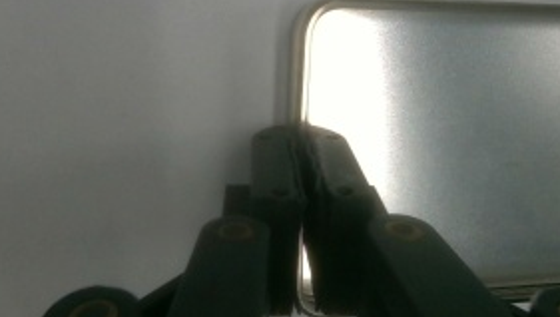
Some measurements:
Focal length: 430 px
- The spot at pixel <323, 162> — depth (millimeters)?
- The spot at pixel <323, 162> sits about 82 millimeters away.
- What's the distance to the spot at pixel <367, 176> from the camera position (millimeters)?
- About 122 millimeters.
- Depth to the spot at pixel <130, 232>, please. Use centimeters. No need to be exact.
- It's roughly 11 centimeters from the lens.
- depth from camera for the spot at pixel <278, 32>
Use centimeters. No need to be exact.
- Maybe 11 centimeters.
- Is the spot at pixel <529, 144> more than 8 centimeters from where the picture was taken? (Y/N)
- Y
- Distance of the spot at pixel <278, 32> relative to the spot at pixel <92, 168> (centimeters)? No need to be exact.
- About 6 centimeters, straight-line.
